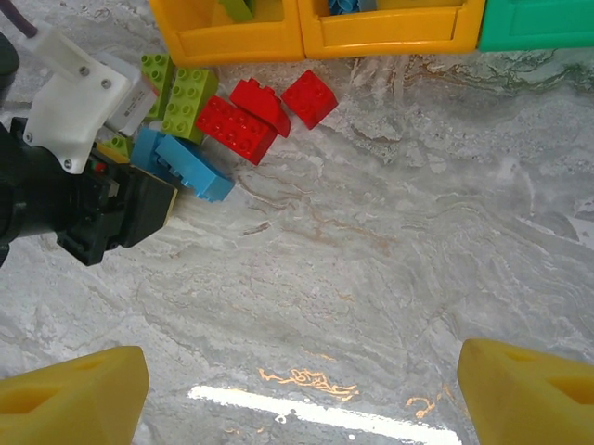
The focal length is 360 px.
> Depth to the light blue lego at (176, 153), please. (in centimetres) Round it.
About 30 cm
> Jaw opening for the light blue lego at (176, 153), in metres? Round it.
About 0.03 m
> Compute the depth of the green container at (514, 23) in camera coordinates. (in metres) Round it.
About 0.22 m
